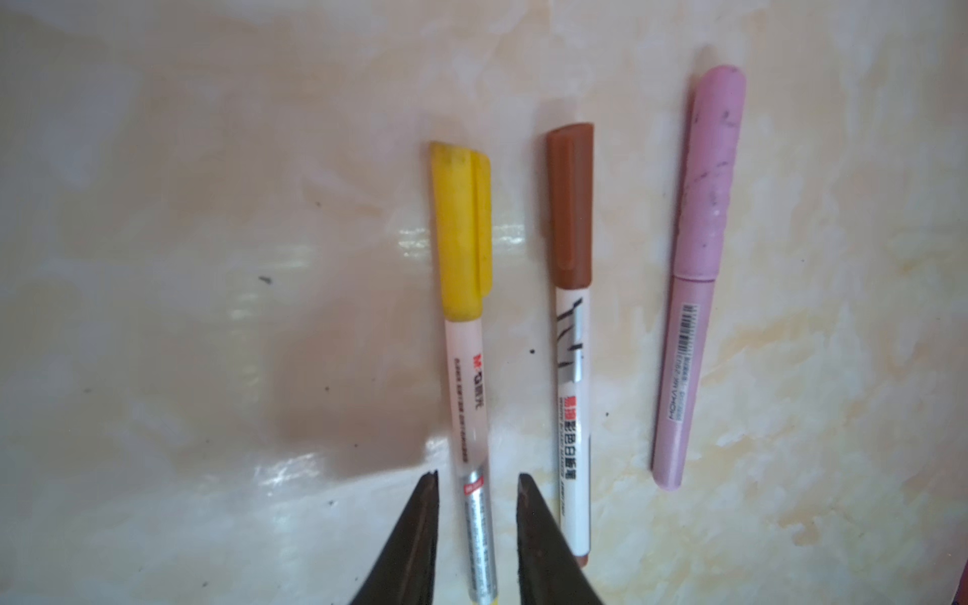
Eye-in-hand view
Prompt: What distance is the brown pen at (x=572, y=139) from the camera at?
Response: 8.7 cm

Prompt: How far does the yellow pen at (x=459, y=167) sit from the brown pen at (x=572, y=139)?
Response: 3.1 cm

